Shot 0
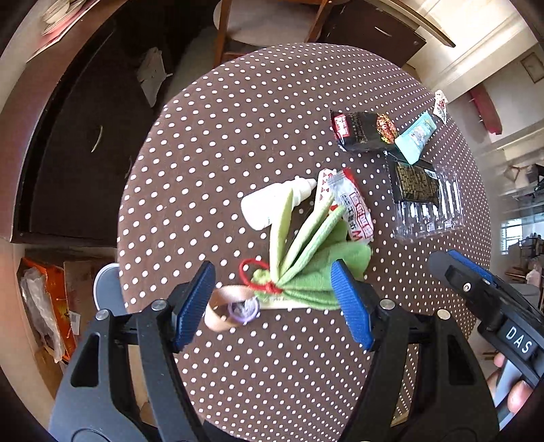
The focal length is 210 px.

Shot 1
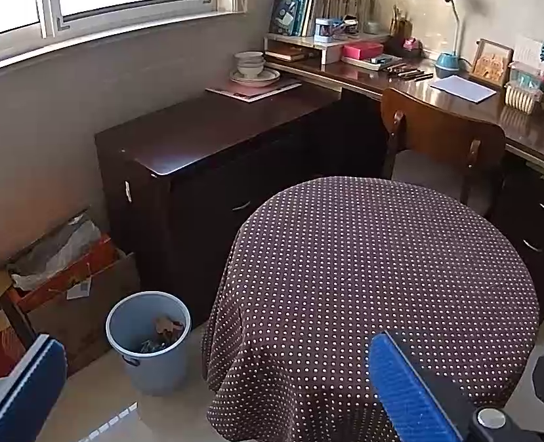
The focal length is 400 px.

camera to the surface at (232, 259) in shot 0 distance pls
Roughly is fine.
15 centimeters

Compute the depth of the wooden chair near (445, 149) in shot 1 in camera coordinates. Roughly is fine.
119 centimeters

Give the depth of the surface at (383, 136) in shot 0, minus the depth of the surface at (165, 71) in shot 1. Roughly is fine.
-119 centimeters

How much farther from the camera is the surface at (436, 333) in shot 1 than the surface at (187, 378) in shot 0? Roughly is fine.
44 centimeters

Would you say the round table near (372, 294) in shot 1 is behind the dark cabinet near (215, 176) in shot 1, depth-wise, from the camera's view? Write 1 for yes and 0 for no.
0

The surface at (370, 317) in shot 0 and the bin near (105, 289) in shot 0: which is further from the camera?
The bin near (105, 289) in shot 0

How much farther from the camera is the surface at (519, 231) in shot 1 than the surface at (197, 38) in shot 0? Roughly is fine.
34 centimeters

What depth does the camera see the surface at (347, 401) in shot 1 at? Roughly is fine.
48 centimeters

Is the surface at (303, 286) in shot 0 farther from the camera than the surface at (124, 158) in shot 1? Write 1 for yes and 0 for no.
0

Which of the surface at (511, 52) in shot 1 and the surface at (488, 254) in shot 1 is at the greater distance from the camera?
The surface at (511, 52) in shot 1

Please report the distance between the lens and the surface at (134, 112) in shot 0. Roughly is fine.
59 centimeters

